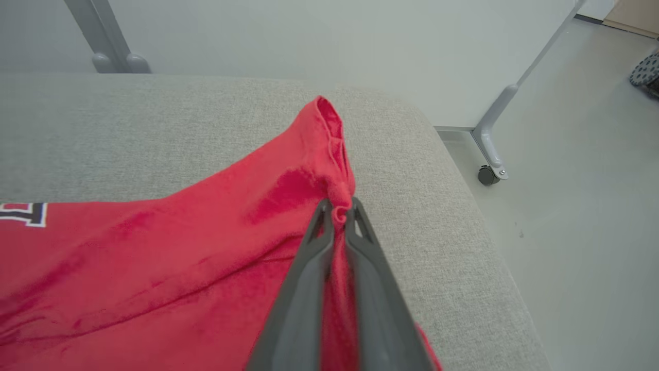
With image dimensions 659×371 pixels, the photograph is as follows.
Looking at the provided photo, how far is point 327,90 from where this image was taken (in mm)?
343

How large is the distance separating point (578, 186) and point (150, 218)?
1346 mm

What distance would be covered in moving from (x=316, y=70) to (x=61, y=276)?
0.588 m

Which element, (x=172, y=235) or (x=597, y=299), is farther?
(x=597, y=299)

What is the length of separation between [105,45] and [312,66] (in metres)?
0.440

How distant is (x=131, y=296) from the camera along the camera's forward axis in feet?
0.448

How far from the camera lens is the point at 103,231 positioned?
0.506 feet

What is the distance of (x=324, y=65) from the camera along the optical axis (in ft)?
1.983

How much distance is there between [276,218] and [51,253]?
0.140 m

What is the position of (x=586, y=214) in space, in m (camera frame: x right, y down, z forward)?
(0.927, 0.110, 0.879)

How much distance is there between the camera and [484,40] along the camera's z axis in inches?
23.36

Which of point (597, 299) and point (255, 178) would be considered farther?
point (597, 299)

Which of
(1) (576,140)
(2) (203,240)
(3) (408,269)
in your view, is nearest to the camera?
(2) (203,240)

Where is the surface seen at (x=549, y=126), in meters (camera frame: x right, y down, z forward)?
(1.021, -0.267, 1.148)

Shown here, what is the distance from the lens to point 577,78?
139.9cm

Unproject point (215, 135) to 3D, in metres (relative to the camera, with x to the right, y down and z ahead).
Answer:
(-0.112, -0.047, 0.248)

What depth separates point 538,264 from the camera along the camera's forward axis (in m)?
0.740

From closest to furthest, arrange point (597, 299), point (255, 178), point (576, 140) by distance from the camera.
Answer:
point (255, 178) → point (597, 299) → point (576, 140)

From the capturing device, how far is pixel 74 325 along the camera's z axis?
128 mm

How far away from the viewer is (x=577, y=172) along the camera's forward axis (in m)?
1.002

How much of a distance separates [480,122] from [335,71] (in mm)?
522

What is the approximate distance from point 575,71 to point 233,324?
2.134 m

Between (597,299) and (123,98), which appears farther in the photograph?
(597,299)
